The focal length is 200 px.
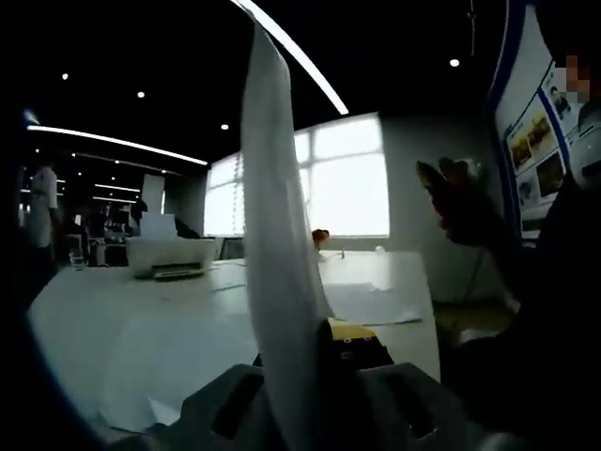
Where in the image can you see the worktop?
(85, 310)

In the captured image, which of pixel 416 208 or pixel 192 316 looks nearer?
pixel 192 316

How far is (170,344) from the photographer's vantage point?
192 millimetres

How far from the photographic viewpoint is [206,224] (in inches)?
163.48

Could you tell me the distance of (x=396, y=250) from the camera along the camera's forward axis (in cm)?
224.3

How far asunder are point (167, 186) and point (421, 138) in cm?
690.5

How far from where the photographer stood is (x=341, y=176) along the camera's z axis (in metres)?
2.65

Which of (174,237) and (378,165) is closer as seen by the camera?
(174,237)

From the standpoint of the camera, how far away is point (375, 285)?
1.994ft

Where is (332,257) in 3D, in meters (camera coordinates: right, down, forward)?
(0.116, 0.229, 1.411)

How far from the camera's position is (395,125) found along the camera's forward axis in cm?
228.9

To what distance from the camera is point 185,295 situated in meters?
0.42

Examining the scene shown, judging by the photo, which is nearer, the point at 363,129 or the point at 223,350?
the point at 223,350

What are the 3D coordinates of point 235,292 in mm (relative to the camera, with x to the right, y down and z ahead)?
(-235, 192, 514)

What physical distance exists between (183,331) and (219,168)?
454.3cm

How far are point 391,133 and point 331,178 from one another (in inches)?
41.42

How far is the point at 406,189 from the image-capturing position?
2213 millimetres

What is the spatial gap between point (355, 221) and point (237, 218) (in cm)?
230.8
